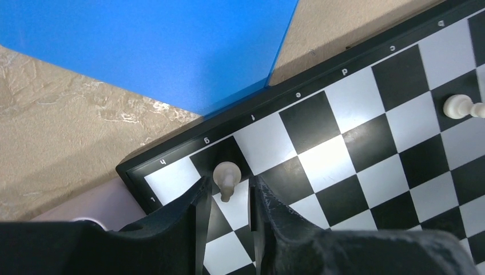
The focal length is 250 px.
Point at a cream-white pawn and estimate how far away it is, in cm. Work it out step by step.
Position in the image: (458, 107)
Edge pixels: (464, 94), (464, 116)
Span in pixels = 116 − 94 = 22 px
Real span ≈ 1.4 cm
Depth = focal length × real span / span in pixels = 250 × 1.4 / 22 = 15.9 cm
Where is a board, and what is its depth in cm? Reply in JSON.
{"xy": [357, 151], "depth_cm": 16.4}
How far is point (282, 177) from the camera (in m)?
0.166
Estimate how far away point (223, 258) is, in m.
0.181
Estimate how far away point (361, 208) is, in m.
0.177
